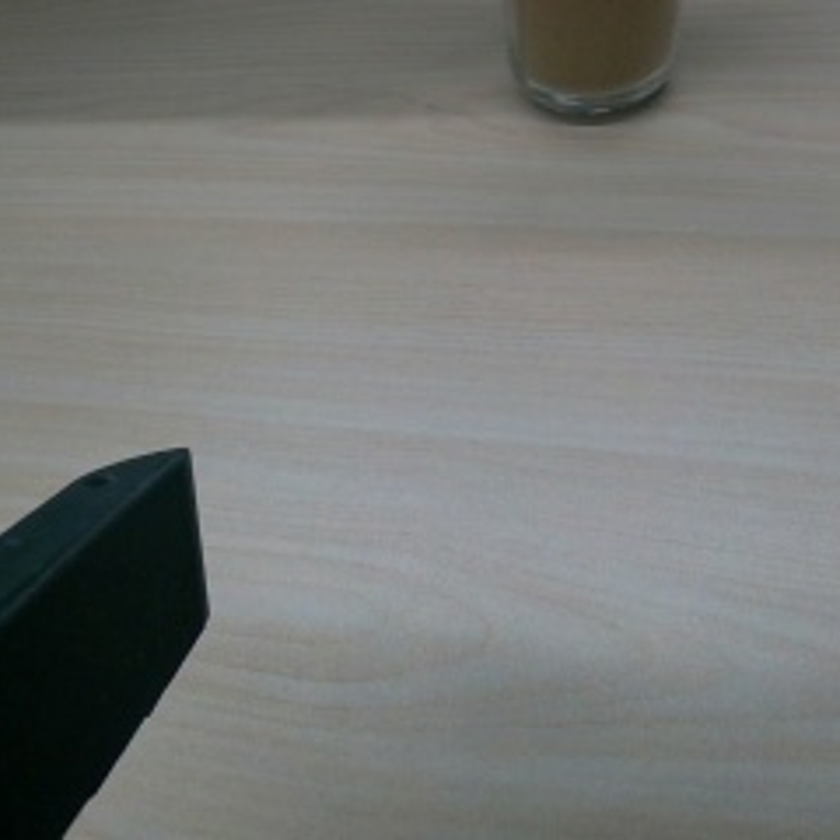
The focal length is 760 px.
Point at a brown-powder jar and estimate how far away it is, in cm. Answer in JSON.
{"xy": [586, 43], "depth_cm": 22.7}
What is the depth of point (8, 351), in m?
0.20
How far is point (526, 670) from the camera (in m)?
0.14
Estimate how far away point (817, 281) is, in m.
0.19
